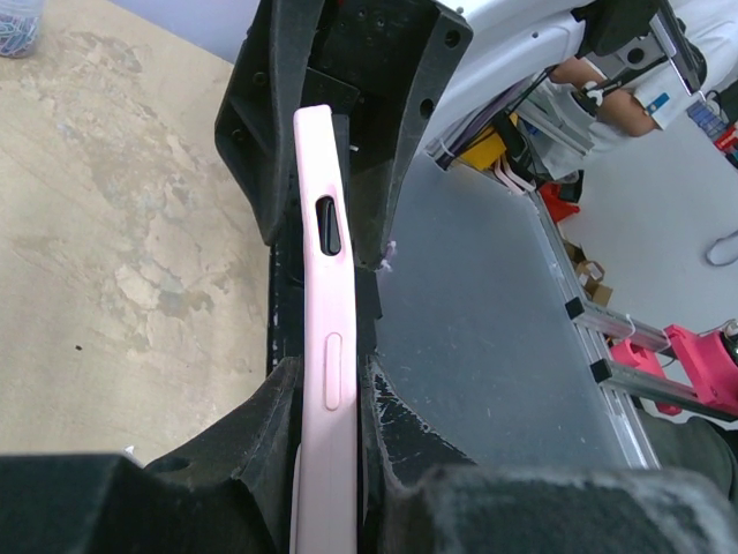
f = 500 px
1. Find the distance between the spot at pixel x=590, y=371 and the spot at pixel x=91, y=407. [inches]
25.9 in.
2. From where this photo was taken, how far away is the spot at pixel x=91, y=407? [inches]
12.7 in.
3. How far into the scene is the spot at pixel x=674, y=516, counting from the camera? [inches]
1.2 in.
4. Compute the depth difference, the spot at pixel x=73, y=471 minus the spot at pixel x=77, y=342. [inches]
-12.1 in.
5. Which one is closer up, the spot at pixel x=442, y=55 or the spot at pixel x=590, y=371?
The spot at pixel x=442, y=55.
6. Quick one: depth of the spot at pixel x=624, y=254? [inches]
105.9 in.
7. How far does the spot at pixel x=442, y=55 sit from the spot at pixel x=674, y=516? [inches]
9.1 in.
